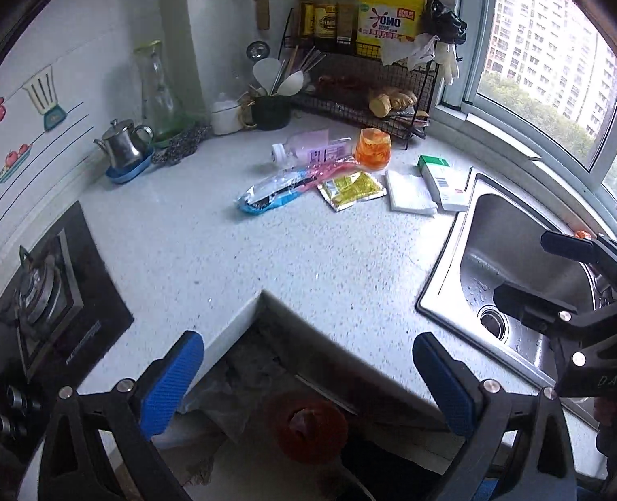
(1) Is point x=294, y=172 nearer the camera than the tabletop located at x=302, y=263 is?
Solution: Nope
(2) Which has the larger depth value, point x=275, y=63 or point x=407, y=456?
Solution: point x=407, y=456
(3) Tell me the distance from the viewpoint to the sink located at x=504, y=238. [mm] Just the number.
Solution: 461
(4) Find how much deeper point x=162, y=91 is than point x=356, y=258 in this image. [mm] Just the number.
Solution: 89
